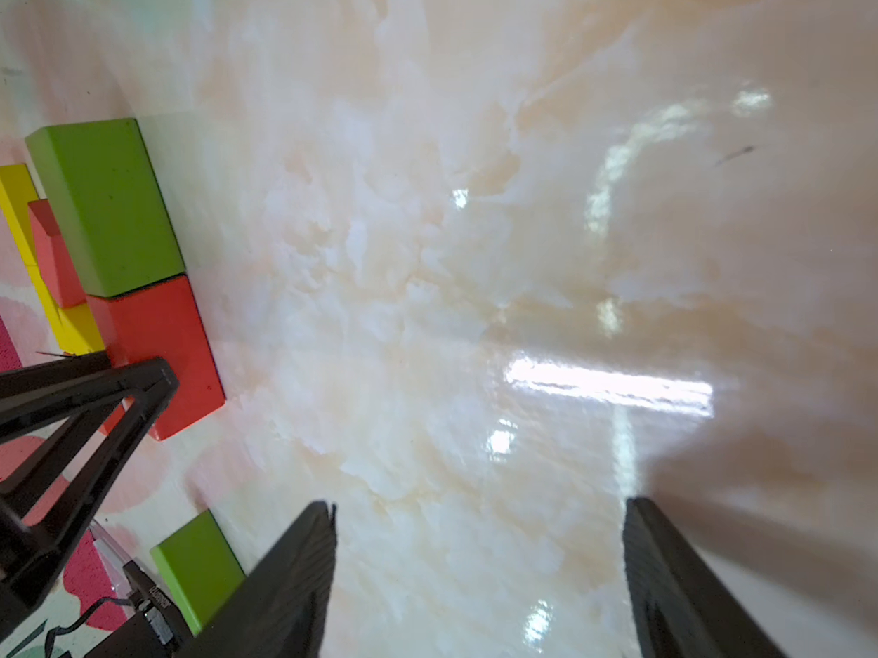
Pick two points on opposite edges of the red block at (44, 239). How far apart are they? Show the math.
Actual span: about 6.4 cm
Edge pixels: (30, 202), (71, 306)
Span in the image = sqrt((71 - 30)^2 + (306 - 202)^2) = 112 px
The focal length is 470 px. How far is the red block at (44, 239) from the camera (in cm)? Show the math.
Depth = focal length * actual span / span in the image = 470 * 6.4 / 112 = 26.9 cm
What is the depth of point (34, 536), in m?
0.14
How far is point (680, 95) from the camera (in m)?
0.08
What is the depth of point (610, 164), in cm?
8.7
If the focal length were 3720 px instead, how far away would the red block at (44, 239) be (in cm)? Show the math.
Depth = focal length * actual span / span in the image = 3720 * 6.4 / 112 = 212.6 cm
